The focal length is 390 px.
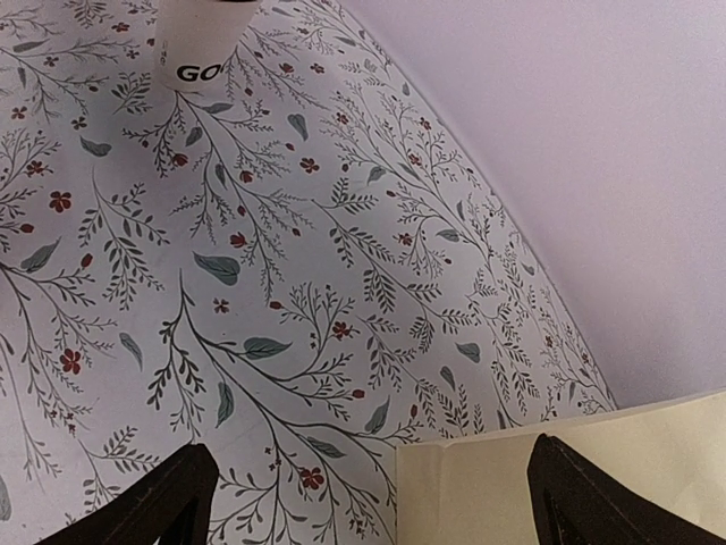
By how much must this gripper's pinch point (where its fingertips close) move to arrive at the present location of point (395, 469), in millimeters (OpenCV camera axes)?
(21, 92, 161)

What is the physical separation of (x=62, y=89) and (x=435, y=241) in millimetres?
360

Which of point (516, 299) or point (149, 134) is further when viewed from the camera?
point (516, 299)

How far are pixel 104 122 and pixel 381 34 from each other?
40.5cm

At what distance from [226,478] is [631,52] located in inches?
20.69

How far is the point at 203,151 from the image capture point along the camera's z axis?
0.269 metres

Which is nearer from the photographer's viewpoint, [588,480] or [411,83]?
[588,480]

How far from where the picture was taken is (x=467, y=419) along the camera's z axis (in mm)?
306

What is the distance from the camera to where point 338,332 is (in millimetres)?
274

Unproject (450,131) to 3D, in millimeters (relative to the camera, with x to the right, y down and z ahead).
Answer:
(112, -179, 471)

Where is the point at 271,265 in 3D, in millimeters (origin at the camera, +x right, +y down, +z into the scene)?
(-65, -3, 266)

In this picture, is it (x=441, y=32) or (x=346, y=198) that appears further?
(x=441, y=32)

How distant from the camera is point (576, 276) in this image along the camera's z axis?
0.465 metres

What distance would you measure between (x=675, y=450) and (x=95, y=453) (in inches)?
10.90

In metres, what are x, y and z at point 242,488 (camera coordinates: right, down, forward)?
(-0.073, 0.130, 0.197)

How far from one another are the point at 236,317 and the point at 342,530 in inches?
6.23

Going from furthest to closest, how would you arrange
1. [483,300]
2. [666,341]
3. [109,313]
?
[666,341], [483,300], [109,313]

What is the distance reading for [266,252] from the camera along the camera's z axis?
267mm

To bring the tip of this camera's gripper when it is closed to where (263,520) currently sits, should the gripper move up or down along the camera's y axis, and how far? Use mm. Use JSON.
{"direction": "down", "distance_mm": 99}

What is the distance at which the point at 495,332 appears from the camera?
1.202ft

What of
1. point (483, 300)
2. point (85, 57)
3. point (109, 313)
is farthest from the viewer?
point (483, 300)

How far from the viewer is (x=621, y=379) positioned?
473 mm

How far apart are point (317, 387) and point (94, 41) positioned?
0.351 meters

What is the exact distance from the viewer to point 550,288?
1.500 ft

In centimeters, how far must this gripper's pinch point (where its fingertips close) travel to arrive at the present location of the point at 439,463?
15.1

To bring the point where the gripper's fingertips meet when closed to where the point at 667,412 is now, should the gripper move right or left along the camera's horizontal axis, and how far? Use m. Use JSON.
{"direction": "right", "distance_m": 0.120}

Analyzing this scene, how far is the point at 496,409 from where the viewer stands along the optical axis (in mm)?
328
